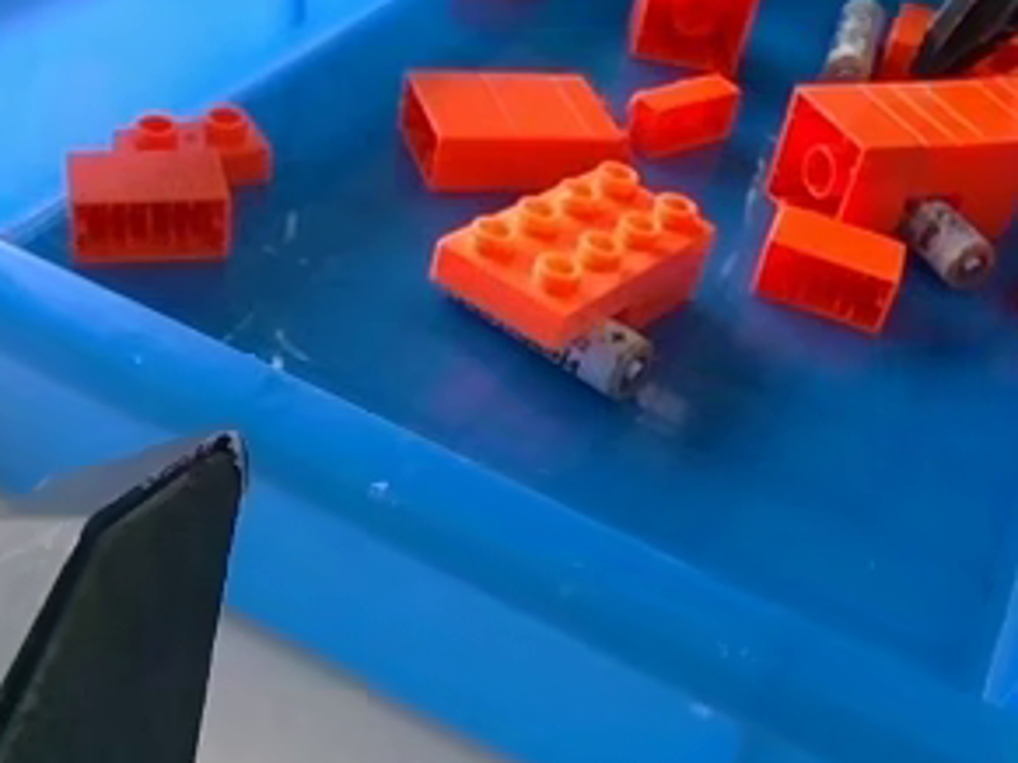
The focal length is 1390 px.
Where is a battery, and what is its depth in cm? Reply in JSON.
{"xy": [953, 250], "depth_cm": 32.2}
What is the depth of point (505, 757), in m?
0.208
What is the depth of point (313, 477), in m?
0.165
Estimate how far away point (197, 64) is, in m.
0.309
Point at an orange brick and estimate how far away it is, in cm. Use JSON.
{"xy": [596, 250], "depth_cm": 26.7}
